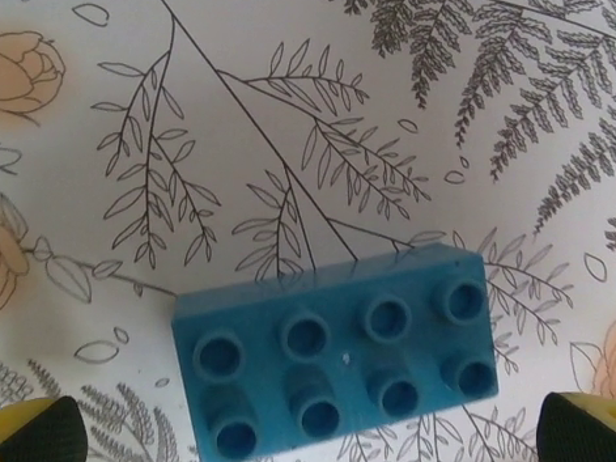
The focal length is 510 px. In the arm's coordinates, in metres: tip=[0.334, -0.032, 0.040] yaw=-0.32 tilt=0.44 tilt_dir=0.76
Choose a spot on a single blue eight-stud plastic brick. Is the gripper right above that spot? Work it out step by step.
Single blue eight-stud plastic brick: at (335, 356)
Where the gripper would land: (306, 413)
Gap right in the picture ≈ 0.006 m
Gap up in the picture ≈ 0.010 m
Picture right, in the arm's axes = (cos(yaw), sin(yaw)) = (cos(-0.32), sin(-0.32)) = (0.949, -0.315)
Picture up, in the arm's axes = (-sin(yaw), cos(yaw)) = (0.315, 0.949)
Move = gap right × picture right + gap up × picture up = 0.006 × (0.949, -0.315) + 0.010 × (0.315, 0.949) = (0.009, 0.008) m
Goal = tip + move = (0.334, -0.032) + (0.009, 0.008) = (0.343, -0.024) m
Length of the move = √(0.009² + 0.008²) = 0.012 m
Lined up (within 0.02 m)? 0.012 < 0.02, so yes
